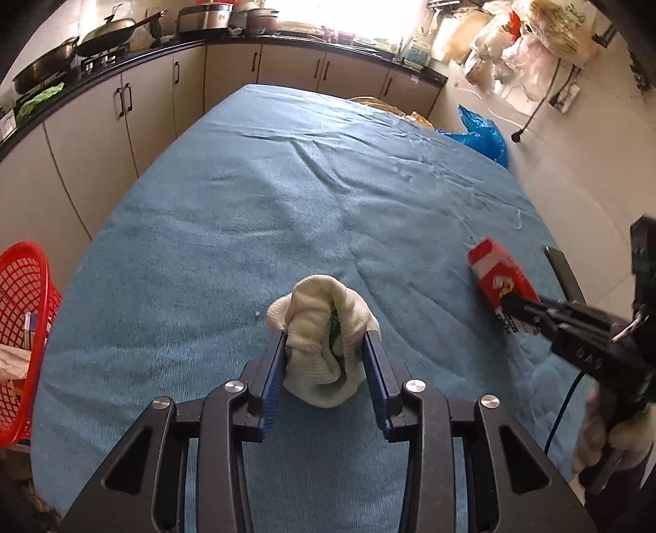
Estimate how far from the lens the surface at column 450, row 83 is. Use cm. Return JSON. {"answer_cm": 100.1}
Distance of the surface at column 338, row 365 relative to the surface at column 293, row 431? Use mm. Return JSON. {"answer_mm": 49}
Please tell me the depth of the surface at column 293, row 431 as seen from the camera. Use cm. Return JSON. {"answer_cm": 11.8}
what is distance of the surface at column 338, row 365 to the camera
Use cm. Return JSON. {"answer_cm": 11.4}
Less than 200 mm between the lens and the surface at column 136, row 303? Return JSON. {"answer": true}
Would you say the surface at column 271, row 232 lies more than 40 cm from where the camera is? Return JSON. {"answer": false}
